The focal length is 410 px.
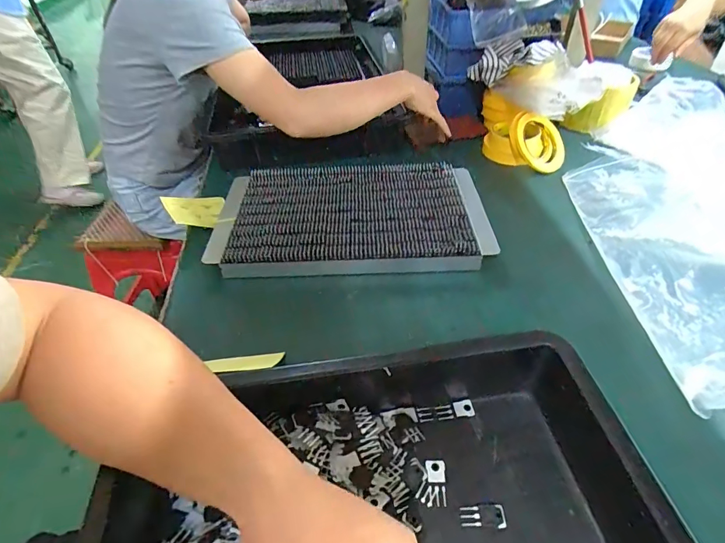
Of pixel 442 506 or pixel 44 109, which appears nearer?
pixel 442 506

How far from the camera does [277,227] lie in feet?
1.813

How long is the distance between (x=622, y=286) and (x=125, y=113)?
884 mm

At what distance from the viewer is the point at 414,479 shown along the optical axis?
332 millimetres

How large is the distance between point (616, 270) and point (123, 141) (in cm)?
90.5

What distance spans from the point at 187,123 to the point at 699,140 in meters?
0.963

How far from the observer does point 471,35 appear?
77.4 cm

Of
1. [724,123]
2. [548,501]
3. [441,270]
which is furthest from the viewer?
[724,123]

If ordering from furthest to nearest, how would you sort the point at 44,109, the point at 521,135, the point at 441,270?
the point at 44,109 > the point at 521,135 > the point at 441,270

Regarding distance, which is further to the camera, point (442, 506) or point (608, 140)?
point (608, 140)

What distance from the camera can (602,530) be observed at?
1.000 ft

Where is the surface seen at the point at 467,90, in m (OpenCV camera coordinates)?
(0.223, -0.386, 0.870)

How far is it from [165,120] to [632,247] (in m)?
0.834

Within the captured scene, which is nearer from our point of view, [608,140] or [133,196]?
[608,140]

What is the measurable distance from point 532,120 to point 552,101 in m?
0.043

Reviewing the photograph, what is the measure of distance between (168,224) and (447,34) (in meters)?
0.734

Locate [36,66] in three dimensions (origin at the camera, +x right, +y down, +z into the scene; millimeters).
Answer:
(-1347, -846, 1684)

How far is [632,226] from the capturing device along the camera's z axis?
0.565 meters

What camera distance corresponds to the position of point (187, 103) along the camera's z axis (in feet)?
2.542

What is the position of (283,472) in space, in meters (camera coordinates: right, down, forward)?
(-0.044, 0.113, 0.229)

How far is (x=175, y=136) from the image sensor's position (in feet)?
2.749

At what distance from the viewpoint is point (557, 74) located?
72.0 centimetres

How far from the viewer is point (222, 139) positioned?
800mm
